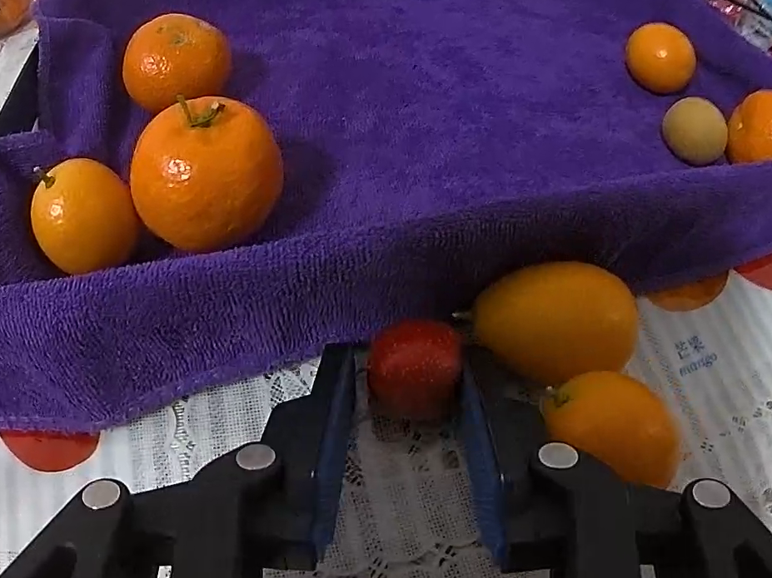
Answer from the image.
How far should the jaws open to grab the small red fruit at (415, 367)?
2.1 cm
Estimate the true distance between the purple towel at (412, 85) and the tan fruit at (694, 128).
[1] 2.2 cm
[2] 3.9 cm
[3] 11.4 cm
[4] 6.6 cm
3
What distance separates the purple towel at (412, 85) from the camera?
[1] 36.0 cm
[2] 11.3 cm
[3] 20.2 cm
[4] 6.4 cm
3
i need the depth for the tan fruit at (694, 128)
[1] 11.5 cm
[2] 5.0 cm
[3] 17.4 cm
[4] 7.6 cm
3
